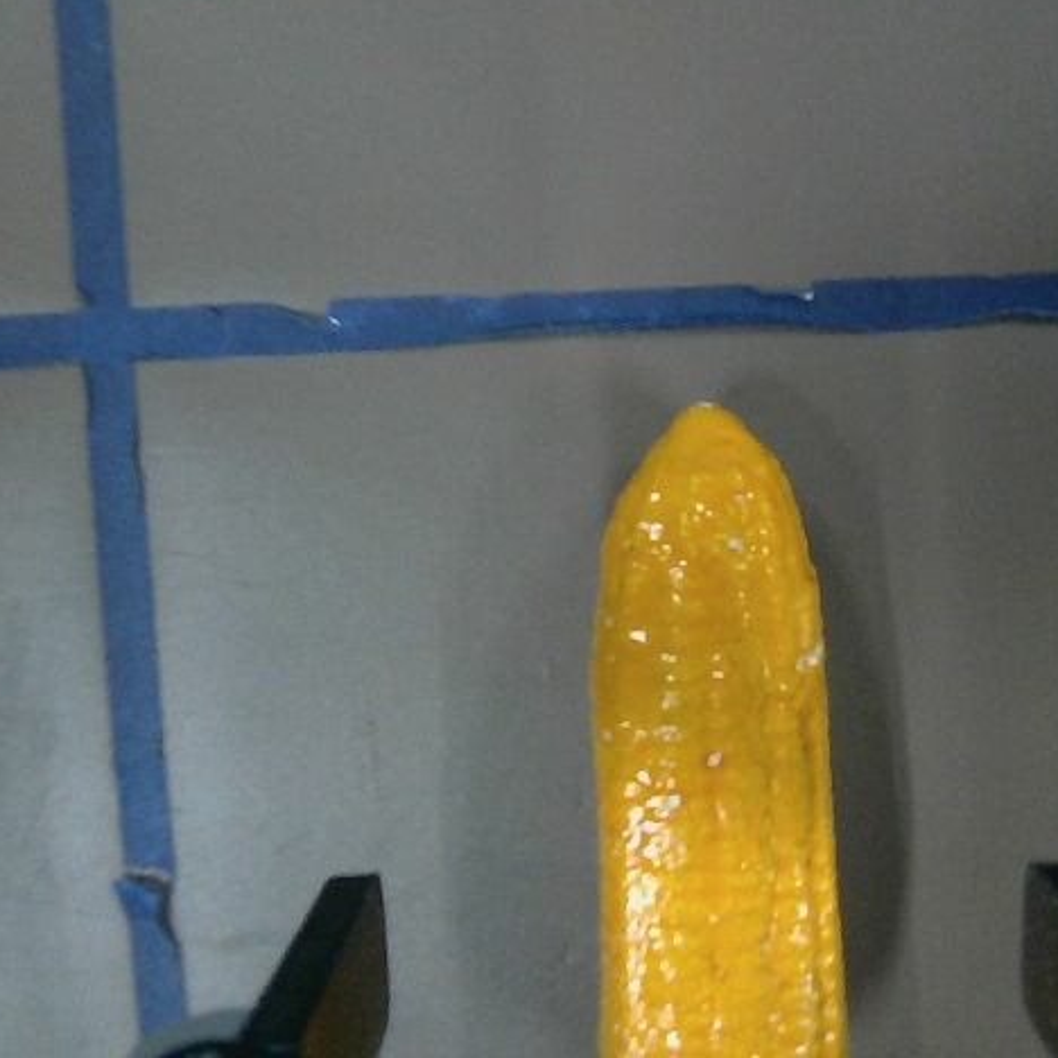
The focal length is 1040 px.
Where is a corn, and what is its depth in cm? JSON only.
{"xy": [713, 747], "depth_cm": 16.9}
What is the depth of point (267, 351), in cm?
19.3
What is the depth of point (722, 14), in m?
0.186
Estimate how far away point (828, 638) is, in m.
0.200
